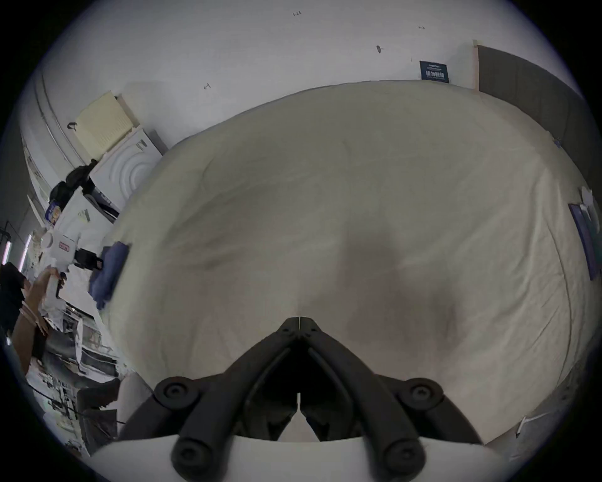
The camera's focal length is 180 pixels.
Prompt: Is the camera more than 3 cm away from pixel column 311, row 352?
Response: Yep

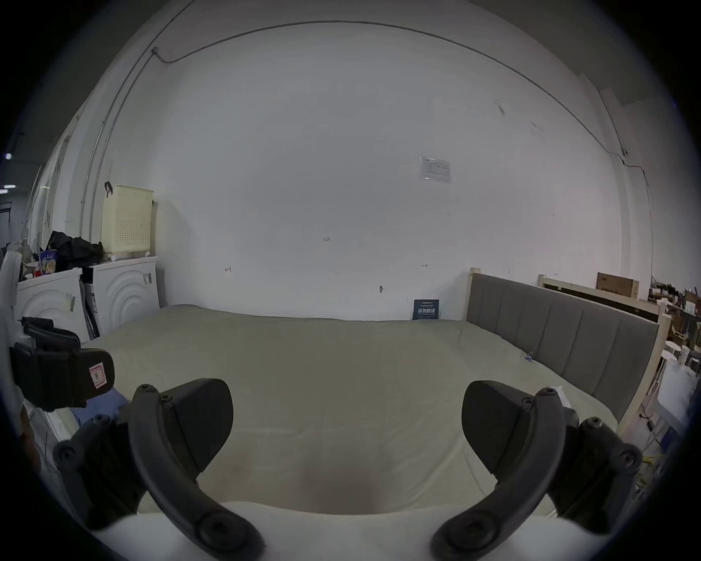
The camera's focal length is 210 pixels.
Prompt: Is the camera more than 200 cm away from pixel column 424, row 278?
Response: Nope

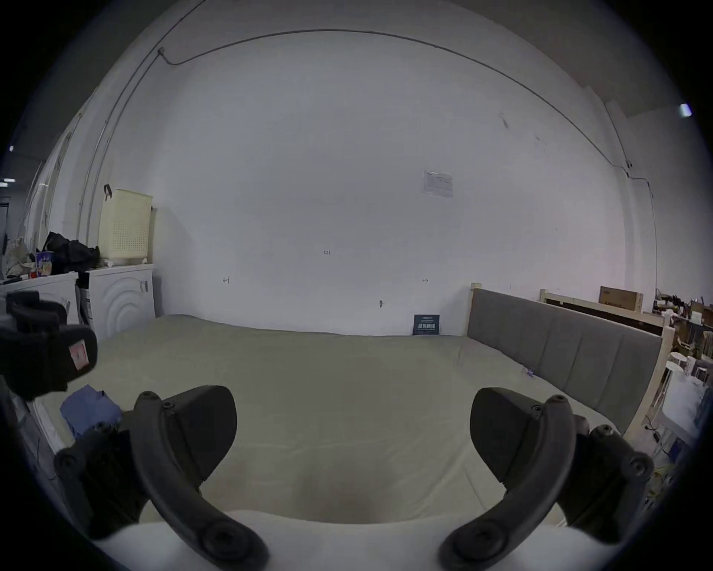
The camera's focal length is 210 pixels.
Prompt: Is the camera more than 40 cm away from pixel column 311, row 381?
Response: Yep

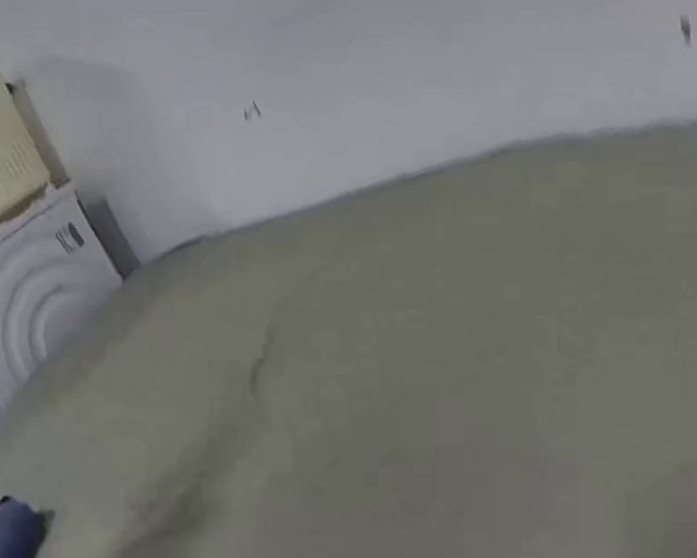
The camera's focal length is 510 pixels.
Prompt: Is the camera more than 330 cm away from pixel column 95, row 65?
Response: Nope

